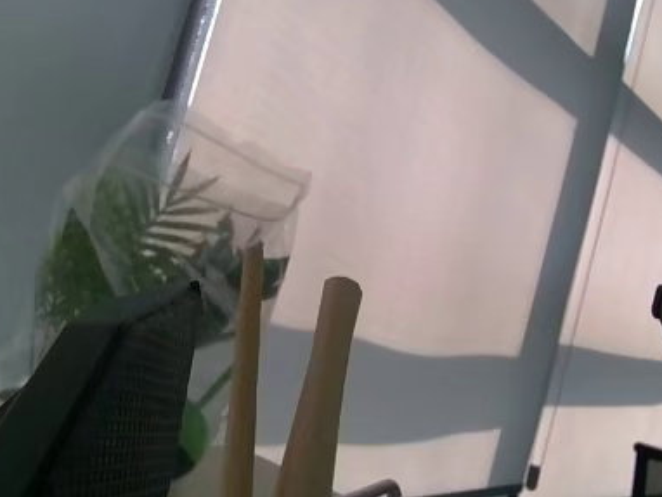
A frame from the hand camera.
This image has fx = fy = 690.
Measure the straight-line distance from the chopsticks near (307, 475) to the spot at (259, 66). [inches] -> 38.8 inches
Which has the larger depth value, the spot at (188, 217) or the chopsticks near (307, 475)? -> The spot at (188, 217)
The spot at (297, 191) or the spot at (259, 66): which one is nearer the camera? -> The spot at (297, 191)
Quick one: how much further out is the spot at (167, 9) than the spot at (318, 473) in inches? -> 30.3 inches
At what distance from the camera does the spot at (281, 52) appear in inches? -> 41.7 inches
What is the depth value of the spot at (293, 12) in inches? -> 41.8 inches
